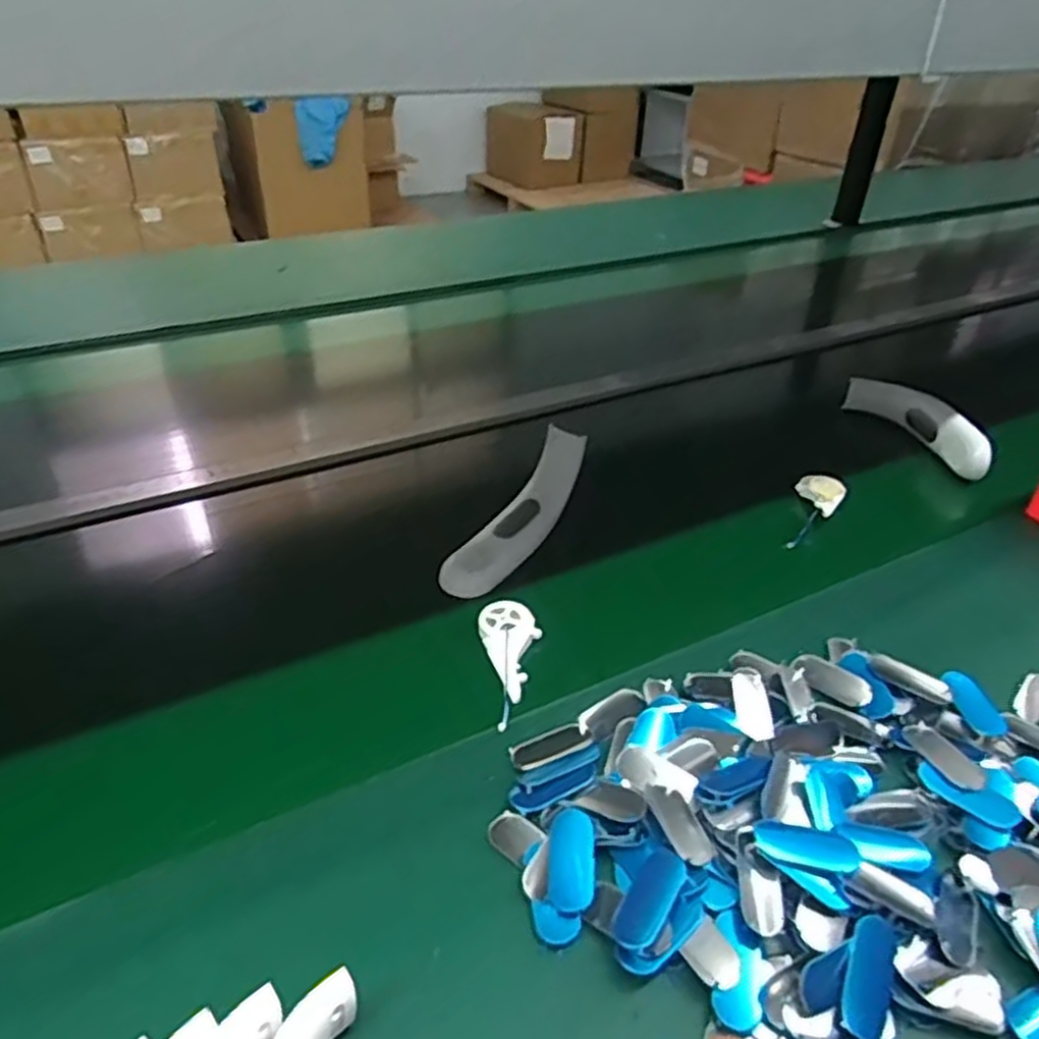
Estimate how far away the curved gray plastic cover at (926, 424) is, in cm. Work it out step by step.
Edges: (849, 380), (991, 464)
Physical span: about 19.1 cm
Span in pixels = sqrt((991 - 849)^2 + (464 - 380)^2) = 165 px
Focal length: about 770 px
Depth = focal length * physical span / span in pixels = 770 * 19.1 / 165 = 89.1 cm
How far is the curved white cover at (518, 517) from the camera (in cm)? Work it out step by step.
Edges: (584, 435), (457, 598)
Physical span: about 19.3 cm
Span in pixels = sqrt((584 - 457)^2 + (598 - 435)^2) = 207 px
Depth = focal length * physical span / span in pixels = 770 * 19.3 / 207 = 71.8 cm
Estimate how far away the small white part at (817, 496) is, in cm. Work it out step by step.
Edges: (798, 480), (834, 513)
Physical span: about 5.1 cm
Span in pixels = sqrt((834 - 798)^2 + (513 - 480)^2) = 49 px
Depth = focal length * physical span / span in pixels = 770 * 5.1 / 49 = 80.1 cm
